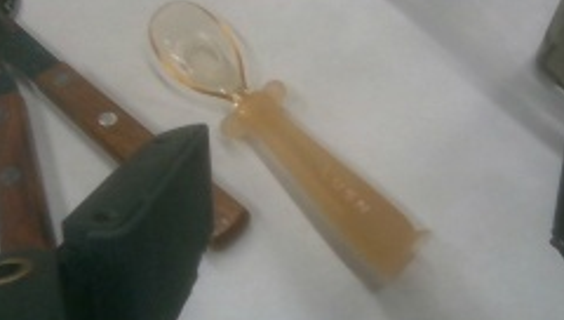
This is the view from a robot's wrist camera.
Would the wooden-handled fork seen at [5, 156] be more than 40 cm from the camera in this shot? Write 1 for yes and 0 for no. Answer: 0
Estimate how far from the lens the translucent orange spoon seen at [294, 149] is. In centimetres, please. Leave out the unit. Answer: 17.1
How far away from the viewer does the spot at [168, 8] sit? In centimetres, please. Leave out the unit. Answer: 22.0
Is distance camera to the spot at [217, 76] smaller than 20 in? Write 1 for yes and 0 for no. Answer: 1
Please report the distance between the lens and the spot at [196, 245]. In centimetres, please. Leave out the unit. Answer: 9.3
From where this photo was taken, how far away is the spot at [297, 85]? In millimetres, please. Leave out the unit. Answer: 195
